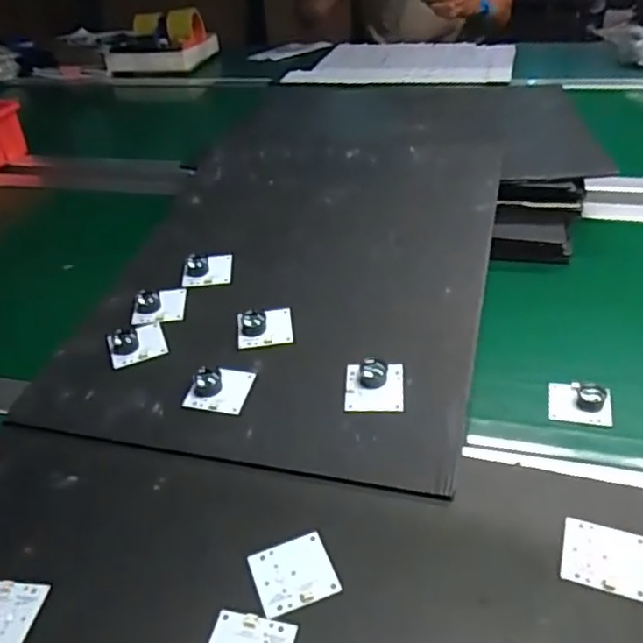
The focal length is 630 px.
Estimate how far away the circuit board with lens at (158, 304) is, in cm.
59.2
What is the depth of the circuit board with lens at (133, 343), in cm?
55.9
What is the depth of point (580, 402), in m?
0.511
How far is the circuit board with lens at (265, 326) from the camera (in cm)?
56.1
